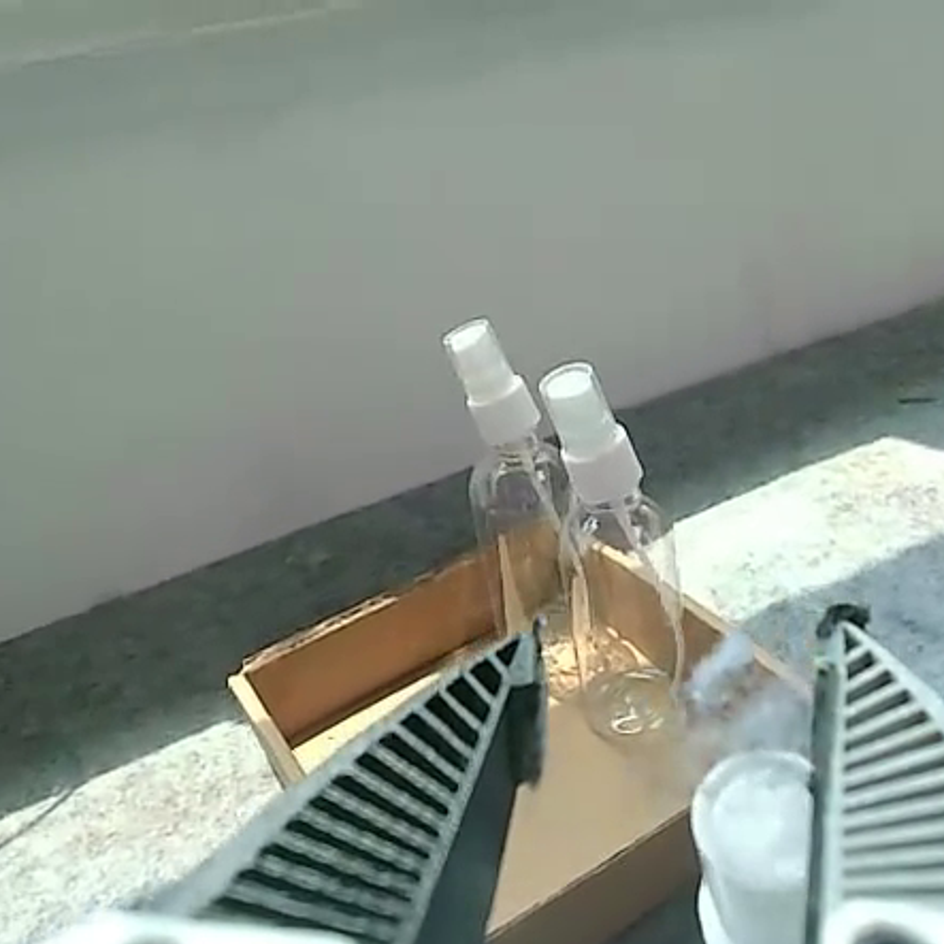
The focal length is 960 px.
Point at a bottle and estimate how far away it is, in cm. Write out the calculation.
Location: (616, 527)
Endpoints: (563, 554), (673, 541)
Apparent size = sqrt((673 - 563)^2 + (554 - 541)^2) = 111 px
Physical size ≈ 3.8 cm
Depth = focal length * physical size / apparent size = 960 * 3.8 / 111 = 32.9 cm
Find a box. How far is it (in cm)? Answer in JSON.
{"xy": [342, 670], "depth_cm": 38.0}
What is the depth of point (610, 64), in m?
0.476
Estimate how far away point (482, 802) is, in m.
0.107
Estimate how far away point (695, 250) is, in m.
0.551
